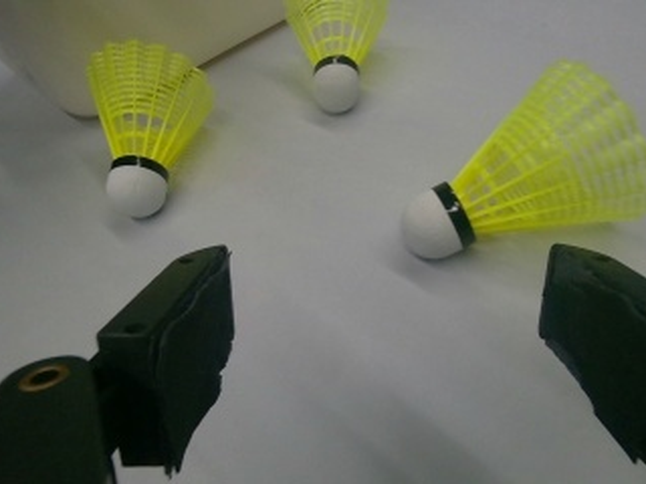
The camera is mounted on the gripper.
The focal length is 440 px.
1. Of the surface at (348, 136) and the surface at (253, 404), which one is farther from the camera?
surface at (348, 136)
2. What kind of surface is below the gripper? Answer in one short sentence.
It is a plain, smooth surface that looks pale grey or white.
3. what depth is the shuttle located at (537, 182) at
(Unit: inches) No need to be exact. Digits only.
6
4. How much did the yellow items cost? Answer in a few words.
Can't tell from the photo.
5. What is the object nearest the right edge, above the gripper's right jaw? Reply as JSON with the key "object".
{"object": "shuttlecock"}
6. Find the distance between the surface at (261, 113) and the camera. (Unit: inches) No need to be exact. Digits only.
11
